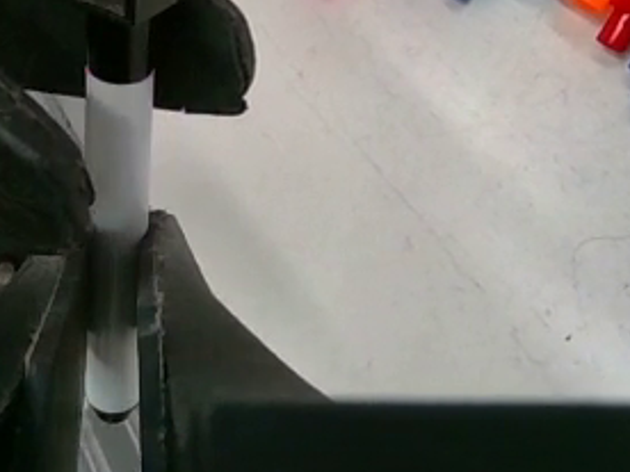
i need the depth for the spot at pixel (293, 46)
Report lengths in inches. Approximately 14.2 inches
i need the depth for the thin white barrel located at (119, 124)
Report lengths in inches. Approximately 4.5 inches
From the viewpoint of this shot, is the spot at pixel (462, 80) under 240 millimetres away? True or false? False
